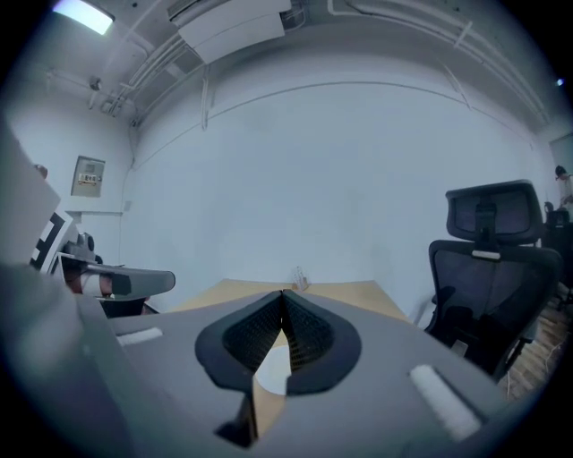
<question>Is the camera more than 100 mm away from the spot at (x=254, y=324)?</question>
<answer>no</answer>
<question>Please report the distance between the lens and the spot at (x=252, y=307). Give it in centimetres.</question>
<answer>~7.6 cm</answer>
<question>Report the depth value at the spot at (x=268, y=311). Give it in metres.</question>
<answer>~0.084 m</answer>
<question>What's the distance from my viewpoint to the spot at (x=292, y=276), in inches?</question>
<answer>~26.3 in</answer>
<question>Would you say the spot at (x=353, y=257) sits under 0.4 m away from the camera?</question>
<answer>no</answer>
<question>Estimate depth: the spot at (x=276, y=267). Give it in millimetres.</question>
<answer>~680 mm</answer>
